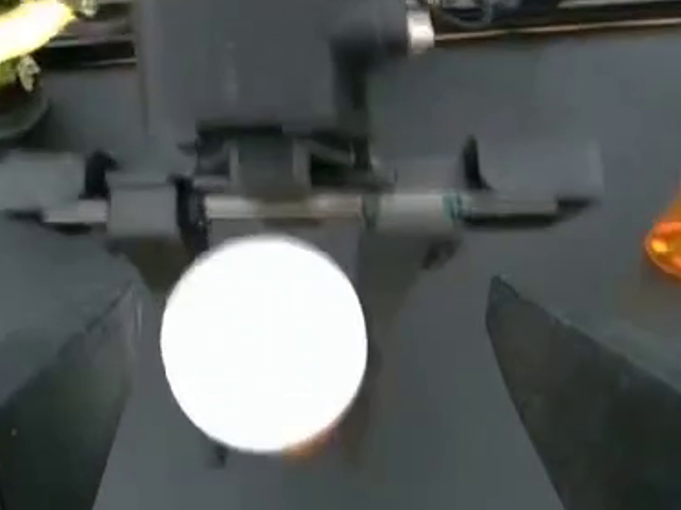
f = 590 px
| the white cap near 263,330 position wrt fingertips | 0.4 inches to the left; 0.6 inches down; 0.7 inches forward |
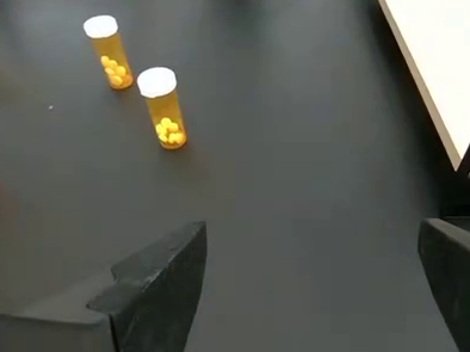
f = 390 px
| the white cap near 158,82 position wrt fingertips | 3.7 inches to the left; 0.6 inches up; 7.2 inches forward |
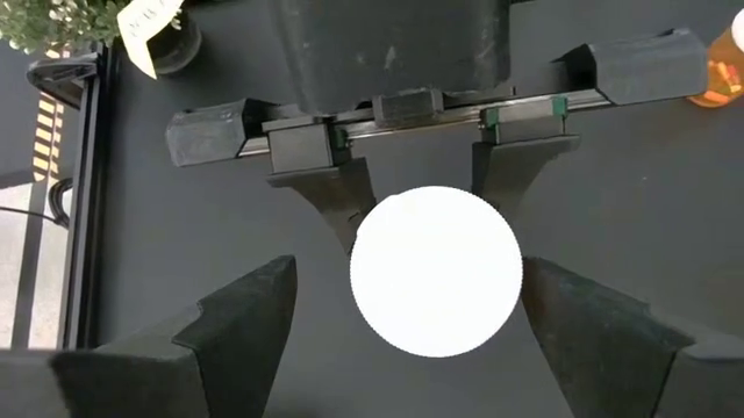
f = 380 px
| the orange bottle position wrt fingertips | 8.7 inches to the right; 2.9 inches up; 6.8 inches forward |
